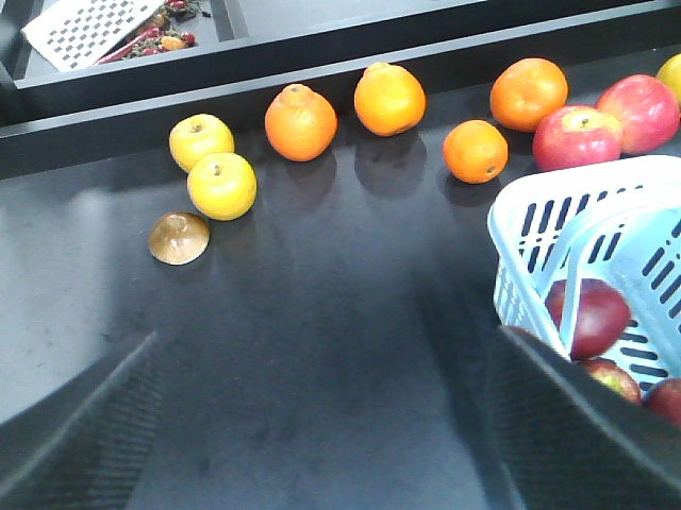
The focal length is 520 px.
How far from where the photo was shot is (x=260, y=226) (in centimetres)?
65.1

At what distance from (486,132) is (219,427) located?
0.438 m

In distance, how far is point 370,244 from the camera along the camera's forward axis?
621 millimetres

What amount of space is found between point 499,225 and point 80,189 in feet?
1.823

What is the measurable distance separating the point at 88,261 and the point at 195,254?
13.1 cm

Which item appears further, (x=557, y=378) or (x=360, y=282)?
(x=360, y=282)

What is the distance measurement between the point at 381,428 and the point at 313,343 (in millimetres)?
109

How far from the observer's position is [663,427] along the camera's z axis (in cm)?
8.7

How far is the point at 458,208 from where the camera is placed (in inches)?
25.43

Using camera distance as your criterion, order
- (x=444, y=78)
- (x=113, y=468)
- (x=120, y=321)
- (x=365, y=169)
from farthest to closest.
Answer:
(x=444, y=78) → (x=365, y=169) → (x=120, y=321) → (x=113, y=468)

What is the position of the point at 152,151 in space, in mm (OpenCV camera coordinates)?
(-253, -118, 757)

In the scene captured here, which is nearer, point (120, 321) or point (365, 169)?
point (120, 321)

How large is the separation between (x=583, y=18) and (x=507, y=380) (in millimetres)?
797

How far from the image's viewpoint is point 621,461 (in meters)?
0.073

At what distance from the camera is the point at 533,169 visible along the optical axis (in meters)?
0.673

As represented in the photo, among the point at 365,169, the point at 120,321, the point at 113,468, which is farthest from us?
the point at 365,169

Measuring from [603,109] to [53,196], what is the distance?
2.319ft

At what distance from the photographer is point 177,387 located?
526 millimetres

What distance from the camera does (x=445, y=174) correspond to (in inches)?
26.90

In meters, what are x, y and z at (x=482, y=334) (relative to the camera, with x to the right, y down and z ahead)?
(0.156, 0.103, 0.540)

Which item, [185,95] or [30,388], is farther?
[185,95]

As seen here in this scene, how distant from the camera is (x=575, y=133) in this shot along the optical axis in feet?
1.955

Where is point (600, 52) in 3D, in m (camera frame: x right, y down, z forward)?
(0.406, -0.272, 0.798)
